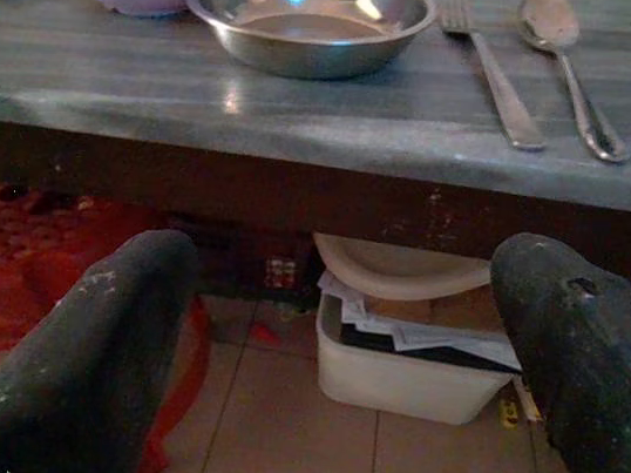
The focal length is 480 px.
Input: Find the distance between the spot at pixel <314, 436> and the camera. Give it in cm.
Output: That's 82.1 cm.
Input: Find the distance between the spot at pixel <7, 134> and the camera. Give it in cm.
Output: That's 25.4 cm.
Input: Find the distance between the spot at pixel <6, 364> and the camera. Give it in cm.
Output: That's 6.1 cm.
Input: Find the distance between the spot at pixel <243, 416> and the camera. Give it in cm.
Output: That's 83.6 cm.
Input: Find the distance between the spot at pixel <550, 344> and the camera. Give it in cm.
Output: That's 7.7 cm.
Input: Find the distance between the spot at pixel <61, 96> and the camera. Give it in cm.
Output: That's 23.5 cm.
